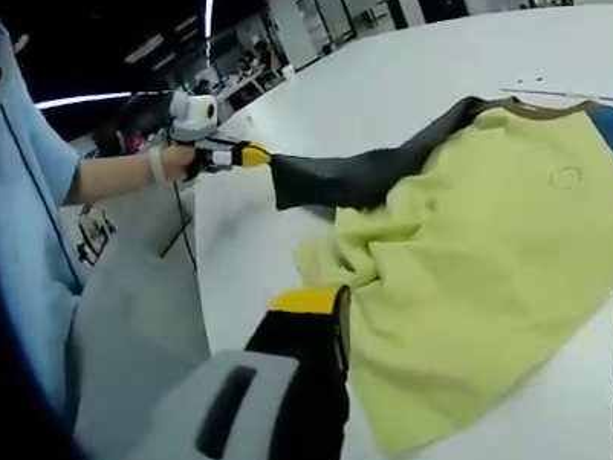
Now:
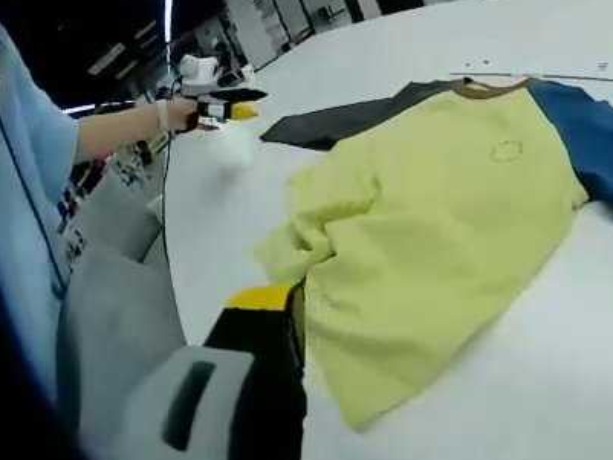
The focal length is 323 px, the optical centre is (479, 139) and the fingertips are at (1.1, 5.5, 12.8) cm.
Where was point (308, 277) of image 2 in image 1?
[351, 294]
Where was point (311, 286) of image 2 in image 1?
[353, 309]
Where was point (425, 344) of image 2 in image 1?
[471, 380]
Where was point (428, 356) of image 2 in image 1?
[474, 393]
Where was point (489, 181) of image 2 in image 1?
[547, 209]
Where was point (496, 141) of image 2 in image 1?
[554, 167]
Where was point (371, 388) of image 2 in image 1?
[410, 421]
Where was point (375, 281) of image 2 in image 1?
[421, 311]
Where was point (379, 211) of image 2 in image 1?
[430, 235]
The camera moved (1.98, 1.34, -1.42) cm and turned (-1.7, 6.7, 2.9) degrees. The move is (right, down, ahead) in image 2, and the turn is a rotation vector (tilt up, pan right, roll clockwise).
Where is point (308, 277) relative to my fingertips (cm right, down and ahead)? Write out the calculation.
Match in image 1: (351, 294)
Lens distortion: too large to triangulate
Depth ~ 22.0 cm
Right of the camera ~ -14.0 cm
Down from the camera ~ 11.3 cm
Offset = (right, down, depth) - fingertips = (-14.0, 11.3, 22.0) - (1.1, 5.5, 12.8) = (-15.1, 5.8, 9.2) cm
Between the fingers? no
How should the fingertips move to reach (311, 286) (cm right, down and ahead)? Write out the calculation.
Match in image 1: (353, 309)
Lens distortion: too large to triangulate
Depth ~ 21.3 cm
Right of the camera ~ -13.4 cm
Down from the camera ~ 11.7 cm
Offset = (right, down, depth) - fingertips = (-13.4, 11.7, 21.3) - (1.1, 5.5, 12.8) = (-14.5, 6.2, 8.5) cm
Between the fingers? no
